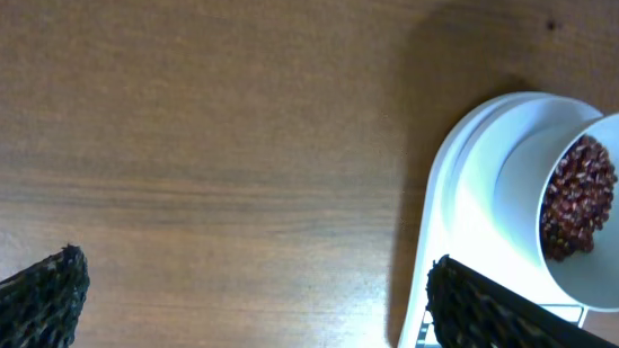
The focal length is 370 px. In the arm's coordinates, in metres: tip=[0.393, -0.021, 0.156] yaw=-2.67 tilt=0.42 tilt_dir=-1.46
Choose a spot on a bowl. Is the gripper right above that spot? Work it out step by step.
Bowl: at (587, 275)
Where the gripper would land: (226, 178)
Error right in the image ≈ 0.240 m
Error up in the image ≈ -0.060 m
Image right, in the arm's axes = (cos(yaw), sin(yaw)) = (cos(-2.67), sin(-2.67)) = (-0.891, -0.454)
Image up, in the arm's axes = (-sin(yaw), cos(yaw)) = (0.454, -0.891)
Move = error right × image right + error up × image up = 0.240 × (-0.891, -0.454) + (-0.060) × (0.454, -0.891) = (-0.241, -0.056) m
Goal = tip + move = (0.393, -0.021) + (-0.241, -0.056) = (0.152, -0.077) m
Distance to move = √((-0.241)² + (-0.056)²) = 0.247 m
Lined up (within 0.02 m)? 0.247 ≥ 0.02, so no
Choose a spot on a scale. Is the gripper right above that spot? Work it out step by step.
Scale: at (460, 231)
Where the gripper would land: (226, 178)
Error right in the image ≈ 0.161 m
Error up in the image ≈ -0.035 m
Image right, in the arm's axes = (cos(yaw), sin(yaw)) = (cos(-2.67), sin(-2.67)) = (-0.891, -0.454)
Image up, in the arm's axes = (-sin(yaw), cos(yaw)) = (0.454, -0.891)
Move = error right × image right + error up × image up = 0.161 × (-0.891, -0.454) + (-0.035) × (0.454, -0.891) = (-0.159, -0.042) m
Goal = tip + move = (0.393, -0.021) + (-0.159, -0.042) = (0.234, -0.063) m
Distance to move = √((-0.159)² + (-0.042)²) = 0.164 m
Lined up (within 0.02 m)? 0.164 ≥ 0.02, so no
